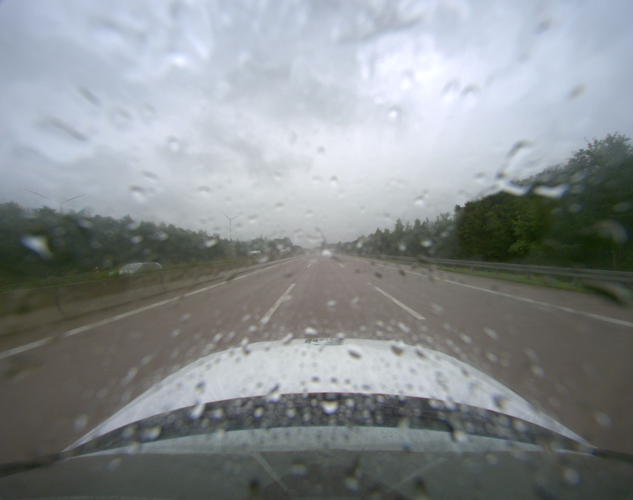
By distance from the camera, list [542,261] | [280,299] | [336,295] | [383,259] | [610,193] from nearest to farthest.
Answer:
1. [280,299]
2. [336,295]
3. [610,193]
4. [542,261]
5. [383,259]

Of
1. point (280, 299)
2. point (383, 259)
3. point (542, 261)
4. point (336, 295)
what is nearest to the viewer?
point (280, 299)

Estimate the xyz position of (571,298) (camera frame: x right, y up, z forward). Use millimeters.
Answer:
(7452, -1456, 7044)

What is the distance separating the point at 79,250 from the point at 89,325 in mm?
67478

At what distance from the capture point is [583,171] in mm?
20280

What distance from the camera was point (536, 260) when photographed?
76.3ft

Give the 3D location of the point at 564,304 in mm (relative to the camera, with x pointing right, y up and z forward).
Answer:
(6552, -1474, 6368)

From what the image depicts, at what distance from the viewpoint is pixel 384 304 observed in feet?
21.4

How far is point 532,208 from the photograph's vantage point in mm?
26023

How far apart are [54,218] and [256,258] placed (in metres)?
57.1

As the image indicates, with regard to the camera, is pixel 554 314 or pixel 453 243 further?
pixel 453 243

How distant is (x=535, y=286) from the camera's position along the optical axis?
9.73 m

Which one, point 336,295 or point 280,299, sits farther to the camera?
point 336,295

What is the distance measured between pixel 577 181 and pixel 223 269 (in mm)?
28950

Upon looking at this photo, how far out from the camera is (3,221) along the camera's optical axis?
40.5m

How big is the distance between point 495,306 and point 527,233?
27.1 meters

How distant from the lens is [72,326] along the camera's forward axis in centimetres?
509

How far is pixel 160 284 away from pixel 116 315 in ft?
10.5

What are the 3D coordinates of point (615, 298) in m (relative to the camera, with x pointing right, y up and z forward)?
(8.82, -1.48, 7.10)

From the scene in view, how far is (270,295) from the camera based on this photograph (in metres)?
8.29

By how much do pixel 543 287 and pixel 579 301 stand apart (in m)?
3.00

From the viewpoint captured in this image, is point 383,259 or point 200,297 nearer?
point 200,297

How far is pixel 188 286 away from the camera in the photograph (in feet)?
34.4
